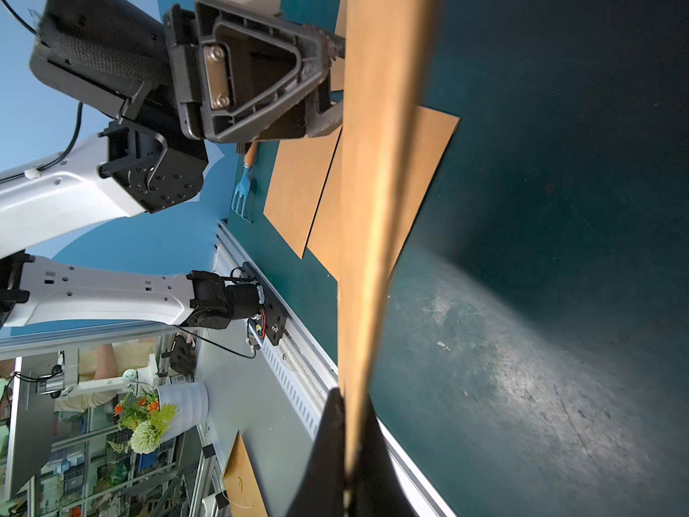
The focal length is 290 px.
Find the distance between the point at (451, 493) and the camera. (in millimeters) 292
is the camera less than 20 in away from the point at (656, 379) yes
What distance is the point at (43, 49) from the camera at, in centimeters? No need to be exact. 17
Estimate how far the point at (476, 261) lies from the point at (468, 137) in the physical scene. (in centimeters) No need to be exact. 11
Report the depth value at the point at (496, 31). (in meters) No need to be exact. 0.25
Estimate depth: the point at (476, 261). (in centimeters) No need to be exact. 27
